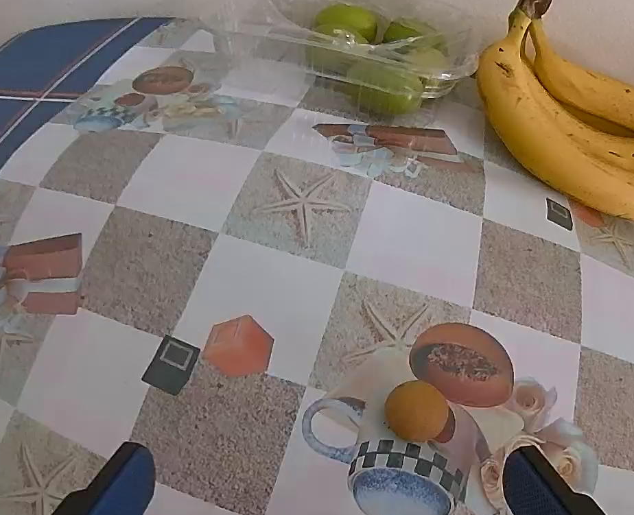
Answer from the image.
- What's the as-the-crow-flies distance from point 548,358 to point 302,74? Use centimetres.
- about 26.8 centimetres
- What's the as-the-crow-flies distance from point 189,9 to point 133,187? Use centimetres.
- about 27.0 centimetres
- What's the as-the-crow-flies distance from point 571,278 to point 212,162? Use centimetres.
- about 22.3 centimetres
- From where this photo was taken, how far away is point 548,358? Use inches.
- about 7.4 inches
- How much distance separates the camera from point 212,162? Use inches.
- about 9.6 inches
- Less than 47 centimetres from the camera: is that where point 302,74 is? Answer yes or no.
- yes
